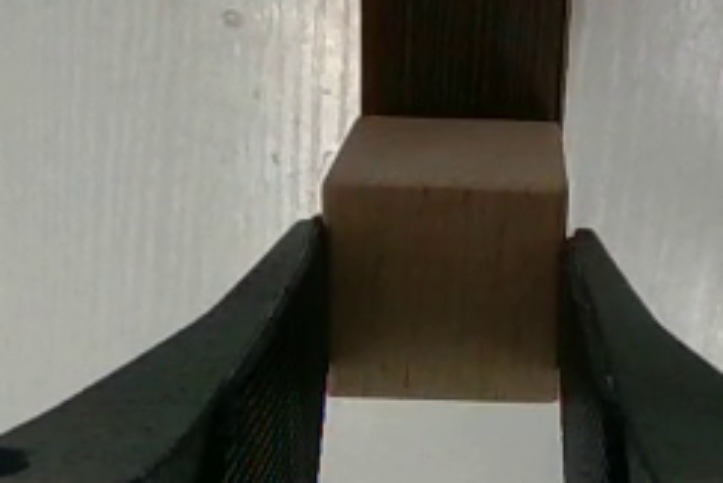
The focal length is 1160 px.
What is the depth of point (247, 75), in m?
0.247
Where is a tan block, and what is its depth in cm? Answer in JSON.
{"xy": [445, 238], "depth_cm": 14.2}
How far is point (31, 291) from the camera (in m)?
0.265
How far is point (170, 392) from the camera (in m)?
0.091
